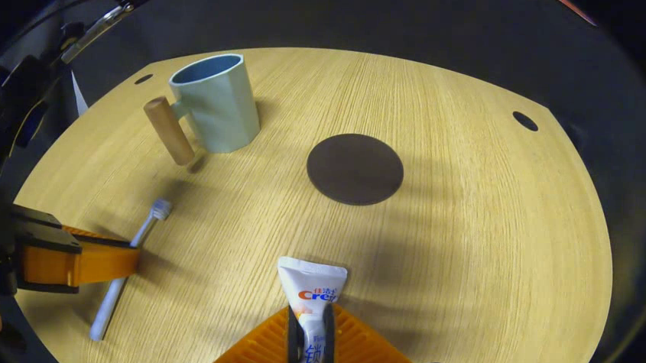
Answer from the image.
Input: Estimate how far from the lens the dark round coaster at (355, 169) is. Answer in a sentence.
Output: The depth of the dark round coaster at (355, 169) is 19.5 cm.
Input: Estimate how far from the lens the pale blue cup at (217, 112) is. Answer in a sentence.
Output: The depth of the pale blue cup at (217, 112) is 17.5 cm.
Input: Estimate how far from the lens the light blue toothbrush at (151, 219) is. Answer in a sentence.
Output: The depth of the light blue toothbrush at (151, 219) is 17.8 cm.
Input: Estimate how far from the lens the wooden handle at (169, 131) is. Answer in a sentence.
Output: The depth of the wooden handle at (169, 131) is 15.6 cm.
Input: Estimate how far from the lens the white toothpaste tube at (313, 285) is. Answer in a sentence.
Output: The depth of the white toothpaste tube at (313, 285) is 13.8 cm.
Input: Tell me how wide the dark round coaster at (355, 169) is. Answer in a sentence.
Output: In reality, the dark round coaster at (355, 169) is 8.2 cm wide.
